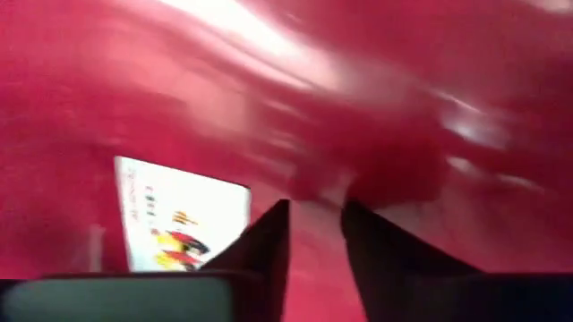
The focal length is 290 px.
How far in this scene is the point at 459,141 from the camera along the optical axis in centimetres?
9.6

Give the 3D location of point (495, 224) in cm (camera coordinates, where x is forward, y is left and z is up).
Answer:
(10.4, -7.4, -2.3)

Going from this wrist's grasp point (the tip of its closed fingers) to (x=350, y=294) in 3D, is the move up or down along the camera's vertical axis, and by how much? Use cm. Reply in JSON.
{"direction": "down", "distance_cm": 4.3}

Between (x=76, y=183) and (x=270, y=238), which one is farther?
(x=76, y=183)

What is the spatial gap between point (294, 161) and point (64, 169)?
0.12 metres

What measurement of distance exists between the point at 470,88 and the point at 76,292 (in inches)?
4.17

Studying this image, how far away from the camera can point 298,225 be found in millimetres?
125

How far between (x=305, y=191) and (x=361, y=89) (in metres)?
0.04

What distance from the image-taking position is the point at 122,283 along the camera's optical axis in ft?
0.12

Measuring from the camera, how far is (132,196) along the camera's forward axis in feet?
0.46

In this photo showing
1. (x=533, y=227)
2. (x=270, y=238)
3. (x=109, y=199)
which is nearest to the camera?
(x=270, y=238)

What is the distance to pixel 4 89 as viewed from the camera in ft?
0.43

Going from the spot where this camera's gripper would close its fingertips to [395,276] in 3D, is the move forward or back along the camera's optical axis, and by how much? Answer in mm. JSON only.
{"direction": "back", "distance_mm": 45}

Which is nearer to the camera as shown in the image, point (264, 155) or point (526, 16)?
point (526, 16)

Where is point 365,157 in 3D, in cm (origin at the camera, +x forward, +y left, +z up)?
(10.6, -2.7, 0.1)

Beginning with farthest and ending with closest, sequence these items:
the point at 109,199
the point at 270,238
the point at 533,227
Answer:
the point at 109,199 > the point at 533,227 > the point at 270,238

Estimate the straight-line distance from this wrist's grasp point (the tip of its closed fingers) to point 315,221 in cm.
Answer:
1.4

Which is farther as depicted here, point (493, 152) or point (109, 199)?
point (109, 199)

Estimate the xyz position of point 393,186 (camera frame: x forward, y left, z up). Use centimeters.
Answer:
(10.8, -3.8, -0.9)

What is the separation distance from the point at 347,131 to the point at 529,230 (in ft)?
0.24

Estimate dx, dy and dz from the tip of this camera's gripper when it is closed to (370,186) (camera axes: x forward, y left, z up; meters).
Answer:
(0.001, -0.019, 0.009)

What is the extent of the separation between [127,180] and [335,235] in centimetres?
10.0

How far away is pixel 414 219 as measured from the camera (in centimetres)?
11.1

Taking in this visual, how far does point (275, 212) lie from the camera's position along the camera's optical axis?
0.09 meters

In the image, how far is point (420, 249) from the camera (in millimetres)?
67

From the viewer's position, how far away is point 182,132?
121 millimetres
